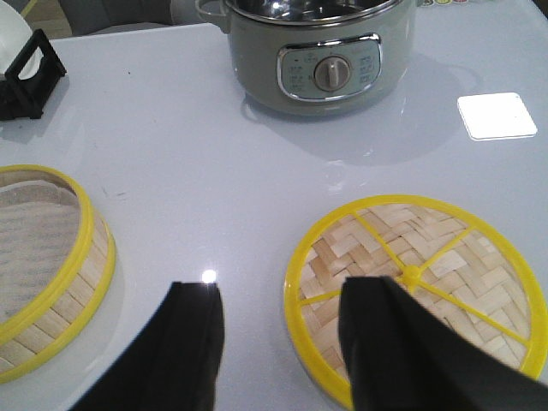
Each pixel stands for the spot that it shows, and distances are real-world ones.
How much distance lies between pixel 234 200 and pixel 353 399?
40.5cm

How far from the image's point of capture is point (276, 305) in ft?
1.318

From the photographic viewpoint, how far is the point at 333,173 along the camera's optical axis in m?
0.500

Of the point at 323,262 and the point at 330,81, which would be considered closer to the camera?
the point at 323,262

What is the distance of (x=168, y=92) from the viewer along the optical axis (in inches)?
25.22

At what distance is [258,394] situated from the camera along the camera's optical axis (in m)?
0.353

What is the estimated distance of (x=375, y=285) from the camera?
0.106 m

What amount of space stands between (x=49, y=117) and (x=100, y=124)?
0.295 feet

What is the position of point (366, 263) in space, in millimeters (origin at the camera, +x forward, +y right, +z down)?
(379, 86, 61)

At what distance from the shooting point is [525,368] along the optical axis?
0.323m

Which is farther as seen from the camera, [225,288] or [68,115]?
[68,115]

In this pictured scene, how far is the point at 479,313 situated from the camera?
1.118 ft

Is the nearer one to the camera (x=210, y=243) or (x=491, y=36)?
(x=210, y=243)

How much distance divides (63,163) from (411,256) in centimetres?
45.4

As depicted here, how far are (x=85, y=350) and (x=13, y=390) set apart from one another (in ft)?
0.219

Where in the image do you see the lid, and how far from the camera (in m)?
(420,290), 0.353 m

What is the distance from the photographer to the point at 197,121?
1.940 ft

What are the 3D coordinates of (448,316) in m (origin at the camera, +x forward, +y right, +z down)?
(0.340, 0.142, 0.097)
